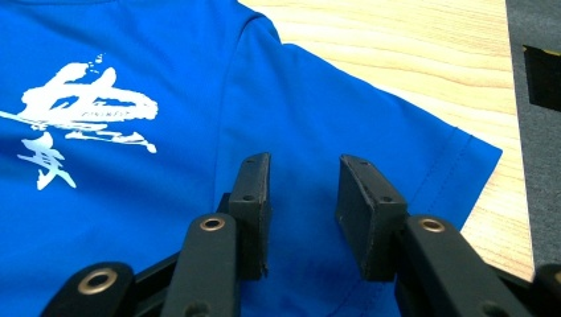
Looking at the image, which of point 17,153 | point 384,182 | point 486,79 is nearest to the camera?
point 384,182

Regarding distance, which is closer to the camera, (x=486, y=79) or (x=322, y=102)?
(x=322, y=102)

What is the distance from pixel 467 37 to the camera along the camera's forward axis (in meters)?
0.171

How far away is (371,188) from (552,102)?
51.98 inches

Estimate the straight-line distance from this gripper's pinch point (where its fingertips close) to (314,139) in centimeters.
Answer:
1.6

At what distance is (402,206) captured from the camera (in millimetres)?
70

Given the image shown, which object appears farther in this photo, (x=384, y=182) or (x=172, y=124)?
(x=172, y=124)

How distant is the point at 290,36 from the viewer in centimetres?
16.6

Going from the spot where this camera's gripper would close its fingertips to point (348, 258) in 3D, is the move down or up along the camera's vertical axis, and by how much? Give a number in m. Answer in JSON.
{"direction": "down", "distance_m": 0.025}

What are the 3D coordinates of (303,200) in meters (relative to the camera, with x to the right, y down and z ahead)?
(0.008, 0.014, 0.099)

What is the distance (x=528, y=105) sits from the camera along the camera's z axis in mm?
991

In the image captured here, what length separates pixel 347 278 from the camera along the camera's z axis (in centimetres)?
8.7

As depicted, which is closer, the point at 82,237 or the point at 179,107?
the point at 82,237

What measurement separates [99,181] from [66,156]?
19 mm

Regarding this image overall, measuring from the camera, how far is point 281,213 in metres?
0.096

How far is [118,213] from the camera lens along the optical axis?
0.311ft

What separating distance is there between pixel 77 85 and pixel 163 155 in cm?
6.8

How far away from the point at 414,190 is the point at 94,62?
162 mm

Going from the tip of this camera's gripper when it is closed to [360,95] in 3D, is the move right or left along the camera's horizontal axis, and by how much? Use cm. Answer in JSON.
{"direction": "right", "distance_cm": 2.8}

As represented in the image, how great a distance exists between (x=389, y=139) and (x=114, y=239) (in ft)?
0.347

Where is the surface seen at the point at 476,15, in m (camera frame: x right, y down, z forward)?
(0.126, -0.092, 0.182)

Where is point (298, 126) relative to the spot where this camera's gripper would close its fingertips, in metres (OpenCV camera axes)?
(-0.001, -0.020, 0.009)

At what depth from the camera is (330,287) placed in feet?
0.283

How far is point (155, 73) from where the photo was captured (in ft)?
0.464

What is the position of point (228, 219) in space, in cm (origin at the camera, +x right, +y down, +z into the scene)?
(-1.2, 1.5, 6.9)

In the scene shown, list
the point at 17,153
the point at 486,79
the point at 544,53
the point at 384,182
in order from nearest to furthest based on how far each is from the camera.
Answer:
the point at 384,182, the point at 17,153, the point at 486,79, the point at 544,53

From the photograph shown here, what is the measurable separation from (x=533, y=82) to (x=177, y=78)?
1353mm
